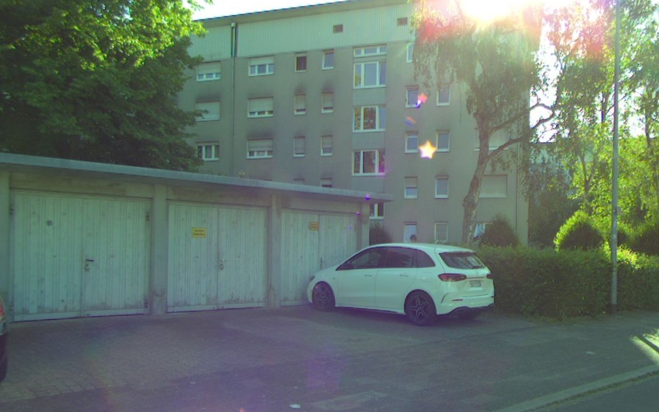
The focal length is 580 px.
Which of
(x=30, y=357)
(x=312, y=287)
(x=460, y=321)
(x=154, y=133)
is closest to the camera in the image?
(x=30, y=357)

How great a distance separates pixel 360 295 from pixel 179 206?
4.18 metres

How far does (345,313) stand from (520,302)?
13.0 feet

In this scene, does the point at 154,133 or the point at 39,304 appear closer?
the point at 39,304

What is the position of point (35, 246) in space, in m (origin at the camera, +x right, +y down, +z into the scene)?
(-5.26, 0.71, 10.33)

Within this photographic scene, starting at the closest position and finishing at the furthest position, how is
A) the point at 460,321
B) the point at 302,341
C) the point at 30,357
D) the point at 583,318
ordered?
the point at 30,357, the point at 302,341, the point at 460,321, the point at 583,318

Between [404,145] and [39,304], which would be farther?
[404,145]

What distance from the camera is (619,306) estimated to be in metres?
14.1

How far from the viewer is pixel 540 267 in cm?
1254

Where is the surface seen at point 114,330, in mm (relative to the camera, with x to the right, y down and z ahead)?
(-3569, 1986, 9476)

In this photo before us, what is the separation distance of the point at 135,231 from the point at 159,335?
293cm

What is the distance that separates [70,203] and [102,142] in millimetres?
14575

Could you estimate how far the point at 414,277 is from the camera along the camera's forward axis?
11128 mm

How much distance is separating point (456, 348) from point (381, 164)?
3139cm

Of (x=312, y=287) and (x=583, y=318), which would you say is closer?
(x=583, y=318)

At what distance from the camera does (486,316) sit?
474 inches

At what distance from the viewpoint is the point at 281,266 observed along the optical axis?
44.4 feet

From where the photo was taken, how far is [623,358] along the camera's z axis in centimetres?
832

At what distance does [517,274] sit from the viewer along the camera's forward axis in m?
12.9

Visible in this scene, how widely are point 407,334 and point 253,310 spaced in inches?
161

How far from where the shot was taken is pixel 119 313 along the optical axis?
11156 millimetres

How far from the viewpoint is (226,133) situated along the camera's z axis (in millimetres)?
39483

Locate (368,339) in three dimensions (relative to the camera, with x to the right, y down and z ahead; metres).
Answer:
(0.60, 2.02, 8.93)
